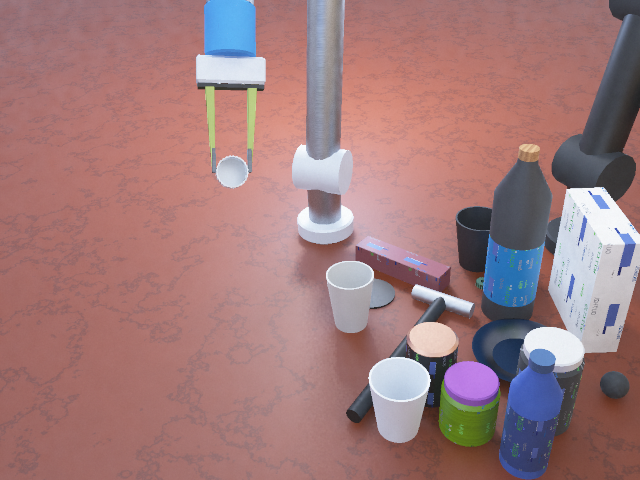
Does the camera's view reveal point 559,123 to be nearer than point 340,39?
No

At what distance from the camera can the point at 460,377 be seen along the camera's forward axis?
877 mm

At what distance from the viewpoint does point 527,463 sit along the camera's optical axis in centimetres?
83.2

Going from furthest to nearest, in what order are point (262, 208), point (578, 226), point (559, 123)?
point (559, 123) → point (262, 208) → point (578, 226)

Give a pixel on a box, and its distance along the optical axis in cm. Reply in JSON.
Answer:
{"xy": [594, 268], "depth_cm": 95.9}

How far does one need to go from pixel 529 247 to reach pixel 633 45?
384 millimetres

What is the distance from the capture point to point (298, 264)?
4.207ft

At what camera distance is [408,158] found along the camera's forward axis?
1.65m

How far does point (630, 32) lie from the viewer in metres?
1.06

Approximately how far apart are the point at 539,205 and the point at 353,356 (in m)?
0.38

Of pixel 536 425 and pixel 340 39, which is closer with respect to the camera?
pixel 536 425

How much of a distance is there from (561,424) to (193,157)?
1165mm

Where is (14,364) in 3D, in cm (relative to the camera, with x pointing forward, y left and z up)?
(108.0, 51.1, -20.8)

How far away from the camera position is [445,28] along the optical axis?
2610mm

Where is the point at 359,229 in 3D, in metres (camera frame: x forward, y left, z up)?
(1.379, -0.084, 0.022)

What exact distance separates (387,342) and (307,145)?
0.43m

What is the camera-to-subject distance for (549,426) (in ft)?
2.61

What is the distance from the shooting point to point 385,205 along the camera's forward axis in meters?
1.46

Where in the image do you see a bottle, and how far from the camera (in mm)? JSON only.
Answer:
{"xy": [516, 239], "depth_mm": 1009}
